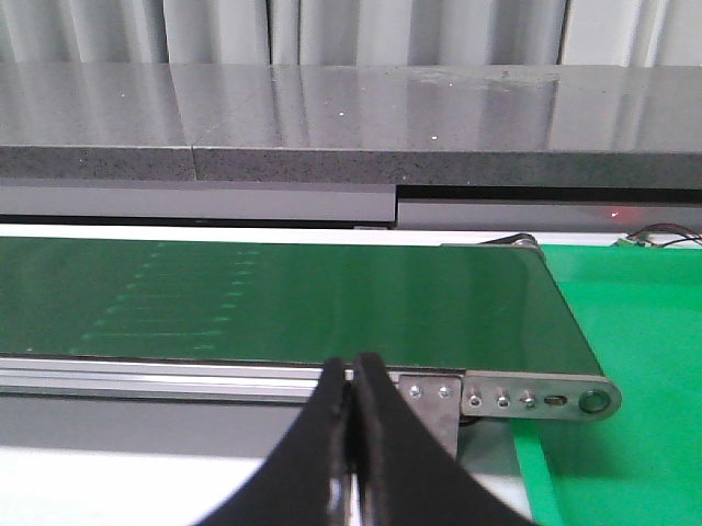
<question>Tell me: pixel (69, 490) or pixel (694, 75), which is nearer the camera?</question>
<answer>pixel (69, 490)</answer>
<question>Tell me: pixel (48, 209) or pixel (259, 243), which is nearer the camera?</question>
<answer>pixel (259, 243)</answer>
<question>Tell me: pixel (642, 281) or pixel (370, 65), which is nearer the camera?</question>
<answer>pixel (642, 281)</answer>
<question>Find the depth of pixel (650, 305).</question>
<answer>approximately 46.8 cm</answer>
<question>What is the Euclidean distance between pixel (48, 209) and pixel (259, 243)?</question>
<answer>approximately 35.3 cm</answer>
<question>Estimate the distance that separates pixel (642, 281) and pixel (69, 490).</question>
<answer>approximately 47.9 cm</answer>
